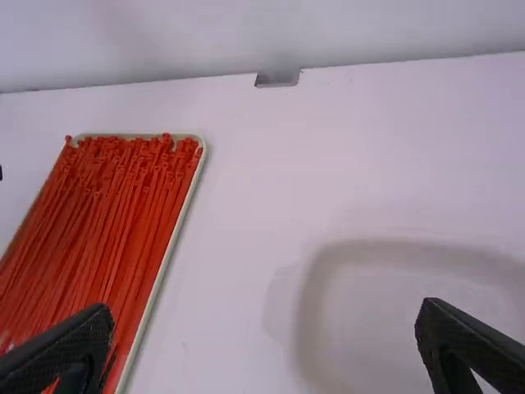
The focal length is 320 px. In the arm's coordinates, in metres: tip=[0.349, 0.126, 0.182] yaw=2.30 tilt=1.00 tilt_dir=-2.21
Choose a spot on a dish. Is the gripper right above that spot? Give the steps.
Dish: at (385, 312)
Spot straight below the gripper: (341, 359)
Gap right in the image: about 0.042 m
Gap up in the image: about 0.036 m
Image right, in the arm's axes = (cos(yaw), sin(yaw)) = (cos(2.30), sin(2.30)) = (-0.666, 0.746)
Image up, in the arm's axes = (-sin(yaw), cos(yaw)) = (-0.746, -0.666)
Move = gap right * image right + gap up * image up = 0.042 * (-0.666, 0.746) + 0.036 * (-0.746, -0.666) = (-0.055, 0.007) m
Target = tip + move = (0.349, 0.126) + (-0.055, 0.007) = (0.294, 0.133) m
Length of the move = sqrt((-0.055)^2 + 0.007^2) = 0.055 m
Lined up (within 0.02 m)? 0.055 >= 0.02, so no
